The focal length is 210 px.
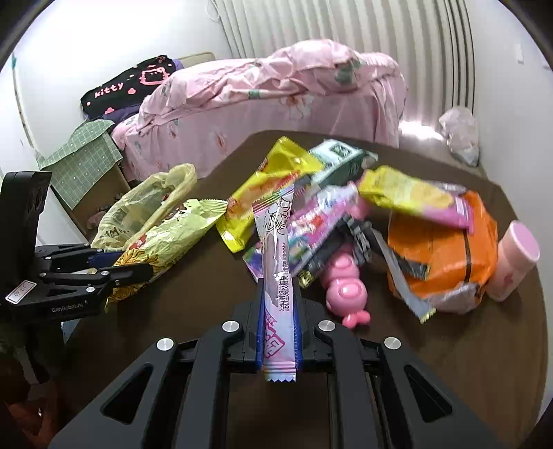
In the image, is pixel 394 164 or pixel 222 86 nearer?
pixel 394 164

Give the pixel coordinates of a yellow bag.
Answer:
[265, 187]

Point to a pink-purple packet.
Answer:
(318, 225)

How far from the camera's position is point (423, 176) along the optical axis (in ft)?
0.880

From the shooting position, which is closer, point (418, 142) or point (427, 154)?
point (427, 154)

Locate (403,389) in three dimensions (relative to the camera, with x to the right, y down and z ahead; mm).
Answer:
(36, 45, 41)

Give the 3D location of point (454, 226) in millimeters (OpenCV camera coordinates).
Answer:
(160, -5, 144)

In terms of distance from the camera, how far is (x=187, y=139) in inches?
29.29

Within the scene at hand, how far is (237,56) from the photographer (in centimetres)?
201.2

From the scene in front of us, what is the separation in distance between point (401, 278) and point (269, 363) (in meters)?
0.113

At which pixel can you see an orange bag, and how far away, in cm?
(446,256), 13.6 cm

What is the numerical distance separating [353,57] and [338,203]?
32.3cm

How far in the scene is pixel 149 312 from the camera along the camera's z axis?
0.534 feet

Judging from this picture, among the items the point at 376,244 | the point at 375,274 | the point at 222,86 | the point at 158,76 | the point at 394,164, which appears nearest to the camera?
the point at 376,244

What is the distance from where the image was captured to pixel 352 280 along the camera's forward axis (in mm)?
144

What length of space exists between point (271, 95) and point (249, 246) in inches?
16.68

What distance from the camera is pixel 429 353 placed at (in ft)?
0.365

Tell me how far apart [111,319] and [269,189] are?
220 millimetres

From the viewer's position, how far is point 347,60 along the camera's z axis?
26.6cm

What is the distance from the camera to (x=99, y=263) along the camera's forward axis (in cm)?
15.5

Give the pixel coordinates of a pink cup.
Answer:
[515,259]

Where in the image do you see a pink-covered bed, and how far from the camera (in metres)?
[276, 97], 0.446 metres

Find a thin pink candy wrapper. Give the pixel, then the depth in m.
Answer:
(276,263), 0.110 m
